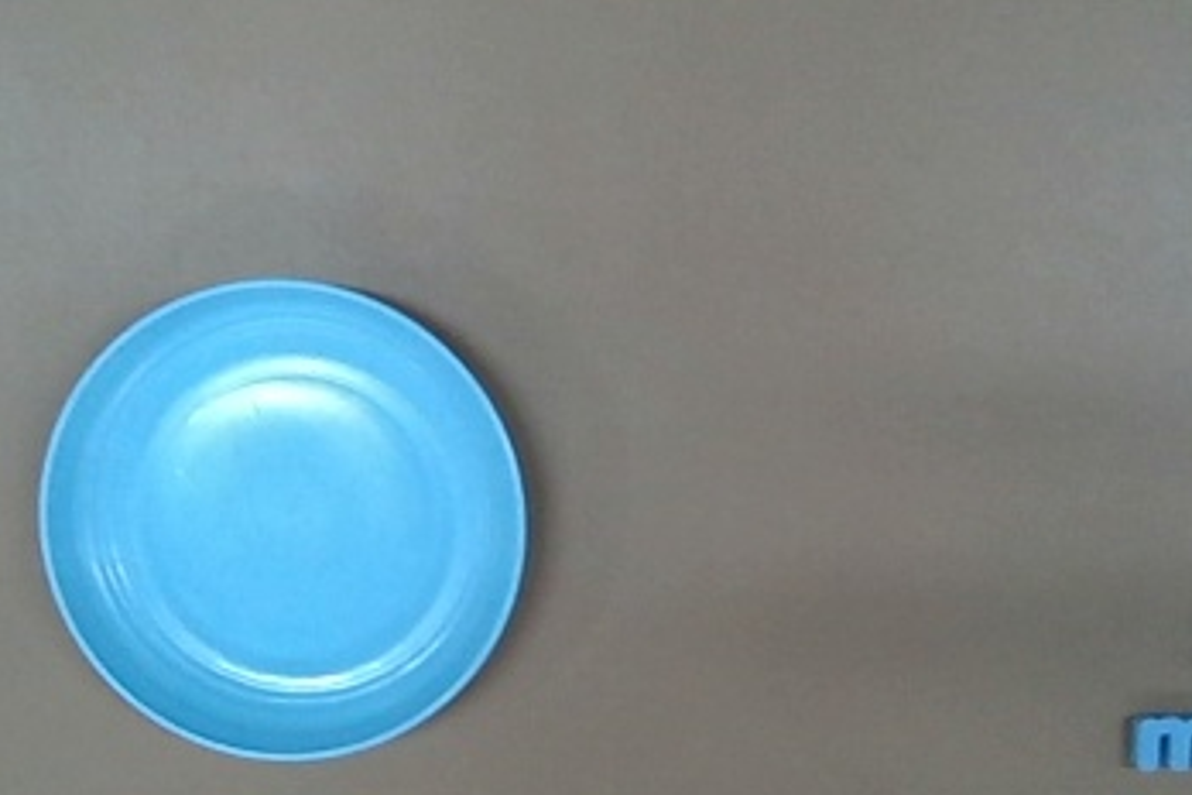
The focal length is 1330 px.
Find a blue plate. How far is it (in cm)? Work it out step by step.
Pixel: (282, 488)
Endpoints: (42, 520), (525, 520)
Apparent size = 525 - 42 = 483 px
Physical size ≈ 19.9 cm
Distance from the camera = focal length * physical size / apparent size = 1330 * 19.9 / 483 = 54.8 cm
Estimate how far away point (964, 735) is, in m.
0.58
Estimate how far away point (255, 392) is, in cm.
55.6
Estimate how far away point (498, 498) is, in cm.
55.1
